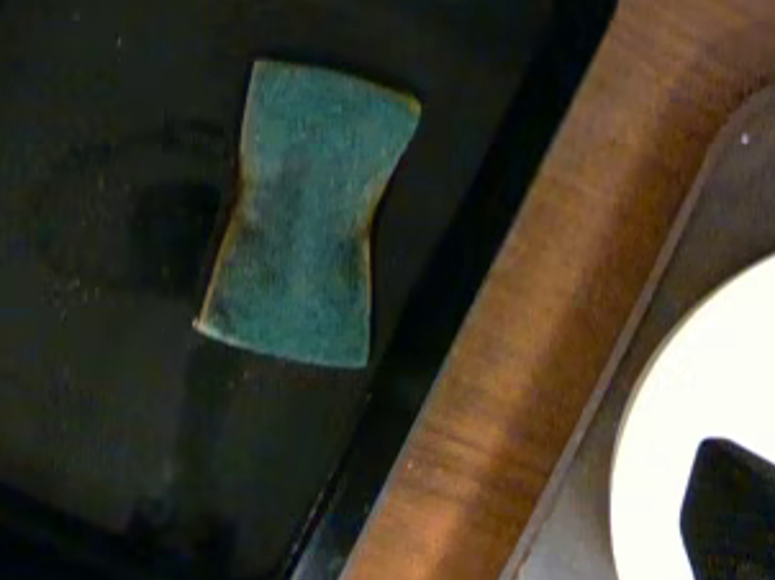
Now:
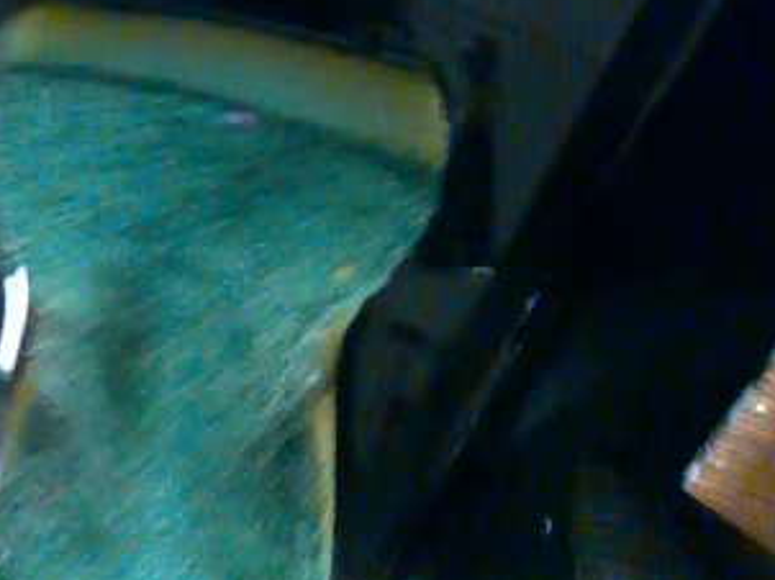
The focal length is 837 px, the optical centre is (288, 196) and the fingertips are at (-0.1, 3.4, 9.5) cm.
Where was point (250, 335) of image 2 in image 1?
[344, 185]
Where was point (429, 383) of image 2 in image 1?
[418, 261]
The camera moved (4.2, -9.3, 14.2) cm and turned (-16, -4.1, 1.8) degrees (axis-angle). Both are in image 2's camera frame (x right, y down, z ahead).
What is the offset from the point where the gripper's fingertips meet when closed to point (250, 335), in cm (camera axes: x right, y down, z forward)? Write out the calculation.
In image 1: (344, 185)
Lens distortion: small
Without the rotation = (344, 185) rotated by (16, 4.1, -1.8) degrees = (405, -60)
Shift in y = -60 - 335 = -395 px
Pixels from centre = -60 - 196 = -256 px
Depth = (focal length * move down - pixels from centre * move ahead) / shift = (837 * (-9.3) - (-256) * 14.2) / (-395) = (-7784.1 - (-3635.2)) / (-395) = -4148.9 / (-395) = 10.5 cm
Right of the camera = (x - centre x) * depth / focal length = (250 - 288) * 10.5 / 837 = -0.5 cm
Down from the camera = (y - centre y) * depth / focal length = (335 - 196) * 10.5 / 837 = 1.7 cm
From the fingertips = (right, down, depth) - fingertips = (-0.5, 1.7, 10.5) - (-0.1, 3.4, 9.5) = (-0.4, -1.7, 1.0) cm
If I closed now, would that point be between the fingertips? no
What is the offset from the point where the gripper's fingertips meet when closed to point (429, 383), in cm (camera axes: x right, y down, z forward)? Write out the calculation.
In image 1: (418, 261)
Lens distortion: small
Without the rotation = (418, 261) rotated by (16, 4.1, -1.8) degrees = (482, 19)
Shift in y = 19 - 383 = -364 px
Pixels from centre = 19 - 196 = -177 px
Depth = (focal length * move down - pixels from centre * move ahead) / shift = (837 * (-9.3) - (-177) * 14.2) / (-364) = (-7784.1 - (-2513.4)) / (-364) = -5270.7 / (-364) = 14.5 cm
Right of the camera = (x - centre x) * depth / focal length = (429 - 288) * 14.5 / 837 = 2.4 cm
Down from the camera = (y - centre y) * depth / focal length = (383 - 196) * 14.5 / 837 = 3.2 cm
From the fingertips = (right, down, depth) - fingertips = (2.4, 3.2, 14.5) - (-0.1, 3.4, 9.5) = (2.5, -0.2, 5.0) cm
If I closed now, would that point be between the fingertips? no
